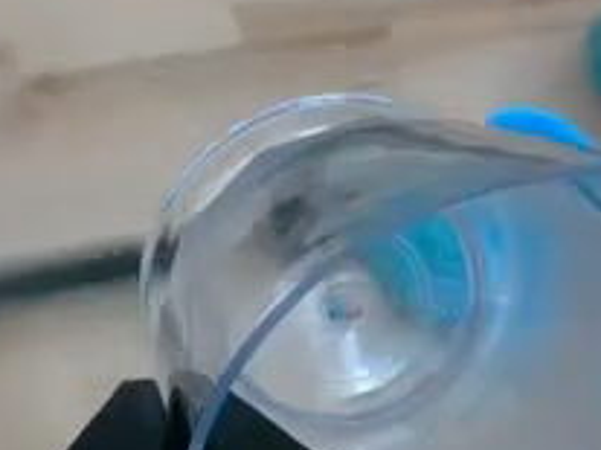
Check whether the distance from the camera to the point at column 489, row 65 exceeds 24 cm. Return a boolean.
true
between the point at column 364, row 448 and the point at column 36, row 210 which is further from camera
point at column 36, row 210
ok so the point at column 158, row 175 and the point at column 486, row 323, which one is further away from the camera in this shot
point at column 158, row 175
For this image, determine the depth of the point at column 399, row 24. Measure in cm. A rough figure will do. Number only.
55
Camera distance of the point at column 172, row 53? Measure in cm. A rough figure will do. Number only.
48
